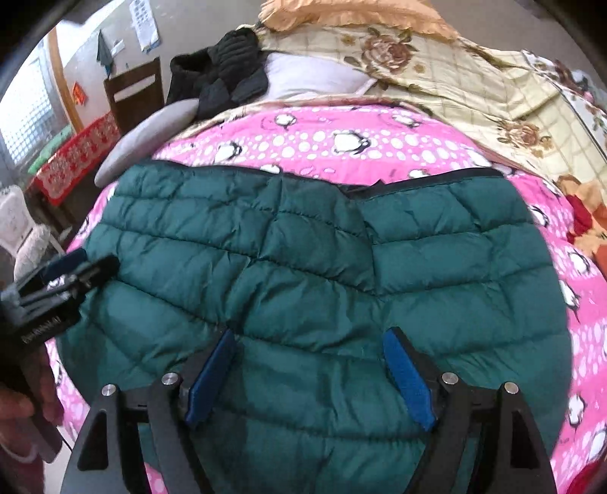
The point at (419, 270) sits 134 mm from the camera.
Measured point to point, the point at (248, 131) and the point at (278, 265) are 324 mm apart.
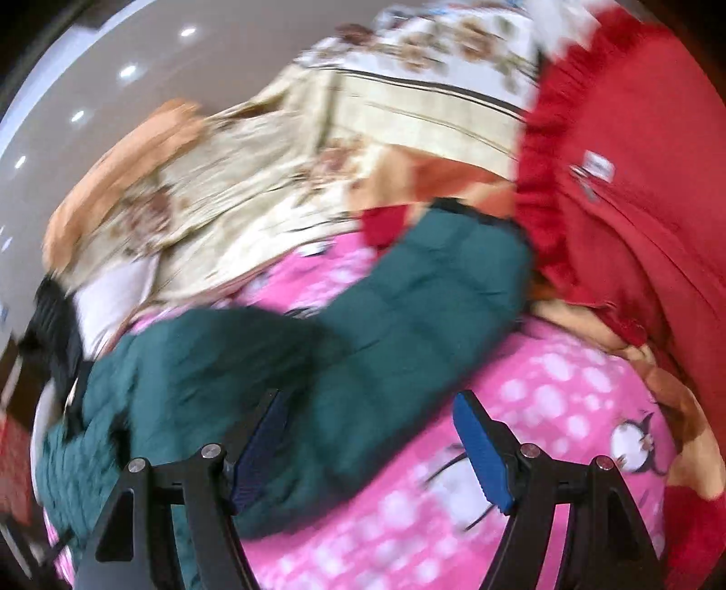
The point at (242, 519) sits 127 mm from the camera.
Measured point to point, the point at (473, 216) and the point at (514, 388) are 132 mm apart.
